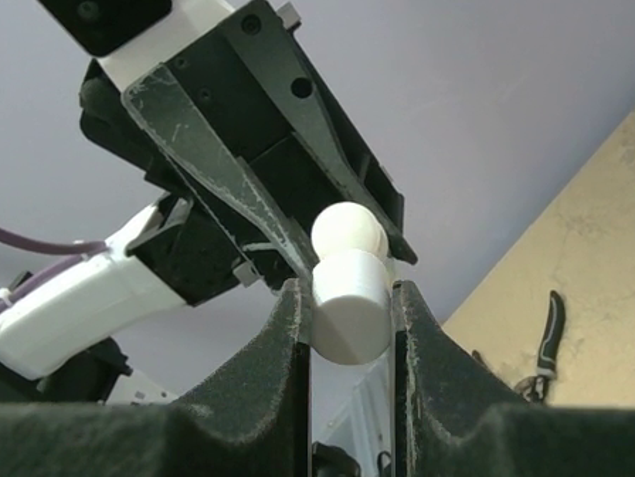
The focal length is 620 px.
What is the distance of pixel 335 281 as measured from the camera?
141 millimetres

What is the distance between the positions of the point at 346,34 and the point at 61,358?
18.24 inches

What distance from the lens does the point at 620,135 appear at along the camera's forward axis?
28.15 inches

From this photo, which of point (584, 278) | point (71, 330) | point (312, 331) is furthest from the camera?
point (584, 278)

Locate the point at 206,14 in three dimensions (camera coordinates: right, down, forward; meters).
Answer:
(-0.045, -0.092, 0.255)

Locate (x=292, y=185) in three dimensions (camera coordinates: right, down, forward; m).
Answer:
(-0.009, -0.020, 0.231)

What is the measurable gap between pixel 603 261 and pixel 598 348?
10.4 cm

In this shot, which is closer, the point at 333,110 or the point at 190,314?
the point at 333,110

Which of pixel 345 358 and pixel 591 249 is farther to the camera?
pixel 591 249

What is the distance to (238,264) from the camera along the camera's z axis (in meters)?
0.371

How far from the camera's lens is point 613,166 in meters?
0.694

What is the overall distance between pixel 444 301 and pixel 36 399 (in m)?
0.539

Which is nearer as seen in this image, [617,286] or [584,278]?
[617,286]

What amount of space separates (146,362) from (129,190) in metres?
0.254

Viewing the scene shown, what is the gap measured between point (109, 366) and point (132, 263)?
0.182 m

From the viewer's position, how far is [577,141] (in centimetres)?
77.7

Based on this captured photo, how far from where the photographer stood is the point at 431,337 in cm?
10.8

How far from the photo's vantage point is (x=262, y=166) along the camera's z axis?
23.3cm

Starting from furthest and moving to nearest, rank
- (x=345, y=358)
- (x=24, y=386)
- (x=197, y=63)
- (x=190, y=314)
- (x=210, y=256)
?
(x=190, y=314) > (x=24, y=386) > (x=210, y=256) > (x=197, y=63) > (x=345, y=358)

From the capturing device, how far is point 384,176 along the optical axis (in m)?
0.261

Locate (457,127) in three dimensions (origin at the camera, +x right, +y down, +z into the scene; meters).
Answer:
(0.177, -0.140, 0.764)

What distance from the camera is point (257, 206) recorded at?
0.217m

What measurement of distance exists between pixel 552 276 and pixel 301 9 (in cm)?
41.7
